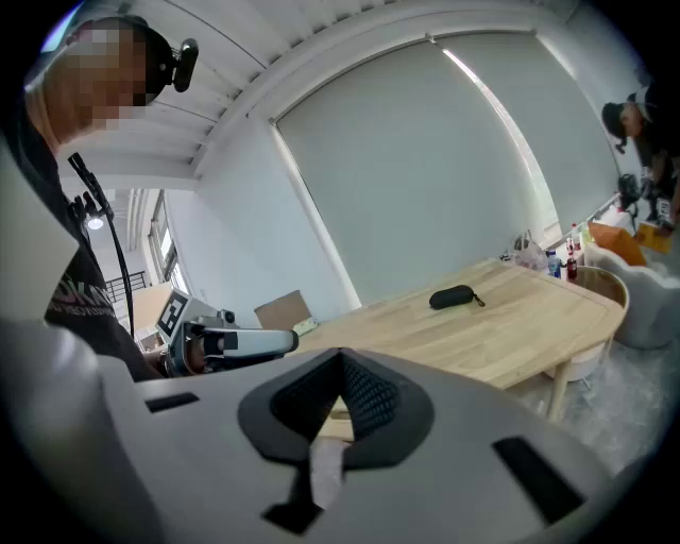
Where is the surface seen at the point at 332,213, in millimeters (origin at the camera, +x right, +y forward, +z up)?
(-62, 1136, 406)

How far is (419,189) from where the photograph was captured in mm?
935

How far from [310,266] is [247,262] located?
66.3cm

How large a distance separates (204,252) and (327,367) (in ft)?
7.000

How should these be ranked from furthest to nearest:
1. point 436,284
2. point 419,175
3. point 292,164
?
point 292,164 → point 419,175 → point 436,284

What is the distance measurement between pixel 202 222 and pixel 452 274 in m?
2.325

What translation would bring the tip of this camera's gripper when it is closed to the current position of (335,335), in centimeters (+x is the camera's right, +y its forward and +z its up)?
(-1.9, 65.2, -27.8)

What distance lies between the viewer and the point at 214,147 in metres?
1.179

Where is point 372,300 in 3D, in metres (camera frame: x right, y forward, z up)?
(0.237, 1.165, -0.236)

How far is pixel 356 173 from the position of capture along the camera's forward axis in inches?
40.63

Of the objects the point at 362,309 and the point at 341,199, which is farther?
the point at 341,199

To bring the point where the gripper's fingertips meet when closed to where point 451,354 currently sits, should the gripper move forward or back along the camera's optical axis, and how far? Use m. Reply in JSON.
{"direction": "forward", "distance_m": 0.225}

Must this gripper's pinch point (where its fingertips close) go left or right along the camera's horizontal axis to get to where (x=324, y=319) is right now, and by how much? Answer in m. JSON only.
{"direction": "left", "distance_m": 0.113}

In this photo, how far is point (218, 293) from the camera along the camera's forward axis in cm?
157.6

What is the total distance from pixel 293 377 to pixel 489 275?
0.815 meters

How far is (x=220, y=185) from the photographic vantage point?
4.103 ft

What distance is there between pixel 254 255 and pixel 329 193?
0.802 meters

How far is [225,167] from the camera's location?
118.9 cm

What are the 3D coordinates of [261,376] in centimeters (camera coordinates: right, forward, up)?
(-3.7, 6.2, -5.1)

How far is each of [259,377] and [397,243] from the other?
1090 mm

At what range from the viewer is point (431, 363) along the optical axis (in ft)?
1.108

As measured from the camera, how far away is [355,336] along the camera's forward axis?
2.172ft

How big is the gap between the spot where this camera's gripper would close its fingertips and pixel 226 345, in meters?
0.104

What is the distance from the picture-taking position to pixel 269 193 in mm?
1100

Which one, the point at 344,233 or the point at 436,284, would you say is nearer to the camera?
the point at 436,284

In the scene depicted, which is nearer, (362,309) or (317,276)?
(362,309)

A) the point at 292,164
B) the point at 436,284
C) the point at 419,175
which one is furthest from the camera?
the point at 292,164
